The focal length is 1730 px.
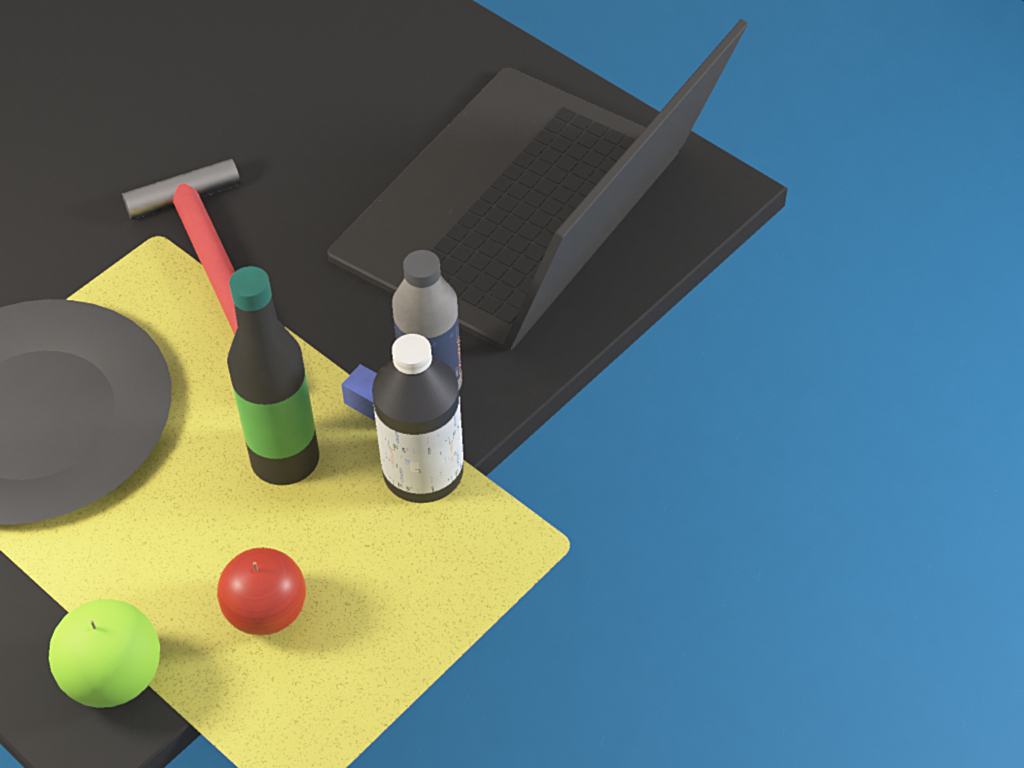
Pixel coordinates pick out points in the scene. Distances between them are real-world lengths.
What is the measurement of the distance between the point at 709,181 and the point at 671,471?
0.707 m

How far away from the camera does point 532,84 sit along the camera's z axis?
69.09 inches

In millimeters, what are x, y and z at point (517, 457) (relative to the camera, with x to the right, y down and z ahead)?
(7, 99, 2335)

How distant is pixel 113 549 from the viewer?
143.7 cm

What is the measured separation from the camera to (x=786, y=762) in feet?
6.757

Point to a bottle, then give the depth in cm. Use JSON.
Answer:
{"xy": [418, 423], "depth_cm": 137.0}

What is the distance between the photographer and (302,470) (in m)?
1.467

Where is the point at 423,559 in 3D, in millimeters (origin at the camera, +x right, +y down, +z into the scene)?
(-73, 145, 1427)

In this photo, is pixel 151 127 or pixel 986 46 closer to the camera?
pixel 151 127

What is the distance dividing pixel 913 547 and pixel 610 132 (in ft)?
2.690

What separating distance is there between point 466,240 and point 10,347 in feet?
1.403

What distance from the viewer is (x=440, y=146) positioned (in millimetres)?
1703

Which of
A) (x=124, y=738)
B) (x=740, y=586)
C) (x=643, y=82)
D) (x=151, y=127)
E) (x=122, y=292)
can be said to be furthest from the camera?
(x=643, y=82)

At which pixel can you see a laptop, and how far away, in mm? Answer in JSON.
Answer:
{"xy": [520, 195], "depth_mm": 1659}

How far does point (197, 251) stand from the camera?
5.301 feet

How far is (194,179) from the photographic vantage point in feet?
5.447

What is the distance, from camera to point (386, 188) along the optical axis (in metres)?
1.686

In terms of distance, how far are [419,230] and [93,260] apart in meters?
0.310

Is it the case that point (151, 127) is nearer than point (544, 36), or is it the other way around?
point (151, 127)
